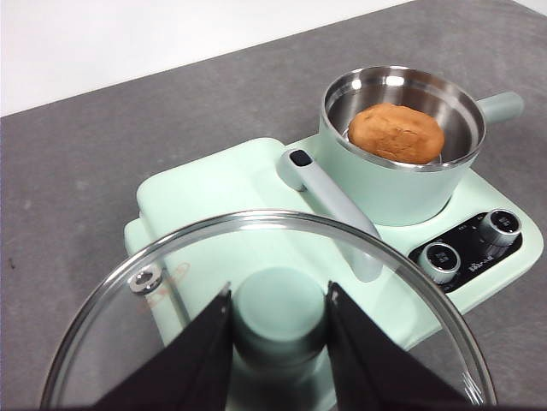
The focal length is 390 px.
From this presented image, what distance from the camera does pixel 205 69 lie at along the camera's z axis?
67.1 centimetres

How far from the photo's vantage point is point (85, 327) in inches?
5.91

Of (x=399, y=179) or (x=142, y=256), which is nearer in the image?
(x=142, y=256)

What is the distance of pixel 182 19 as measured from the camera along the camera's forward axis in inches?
24.60

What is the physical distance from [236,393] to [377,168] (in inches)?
10.38

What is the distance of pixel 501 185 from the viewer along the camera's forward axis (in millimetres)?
514

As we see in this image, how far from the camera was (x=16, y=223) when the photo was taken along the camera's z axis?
0.455 m

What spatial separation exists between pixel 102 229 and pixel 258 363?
1.320 feet

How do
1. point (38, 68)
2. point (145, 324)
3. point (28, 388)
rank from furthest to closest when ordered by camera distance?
point (38, 68) → point (28, 388) → point (145, 324)

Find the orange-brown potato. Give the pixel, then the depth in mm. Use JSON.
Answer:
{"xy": [395, 134], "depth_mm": 369}

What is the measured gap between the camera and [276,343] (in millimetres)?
99

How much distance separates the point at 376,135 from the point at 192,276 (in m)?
0.251

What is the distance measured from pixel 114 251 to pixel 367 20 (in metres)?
0.671

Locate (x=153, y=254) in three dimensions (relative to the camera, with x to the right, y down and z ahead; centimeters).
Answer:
(-5.7, 2.2, 17.6)

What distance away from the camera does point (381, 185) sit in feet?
1.161

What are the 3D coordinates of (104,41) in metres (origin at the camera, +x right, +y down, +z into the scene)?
(-0.262, -0.246, 0.585)

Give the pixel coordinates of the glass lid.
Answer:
(256, 258)

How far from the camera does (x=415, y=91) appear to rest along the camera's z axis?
43.0 cm

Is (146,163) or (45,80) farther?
(45,80)
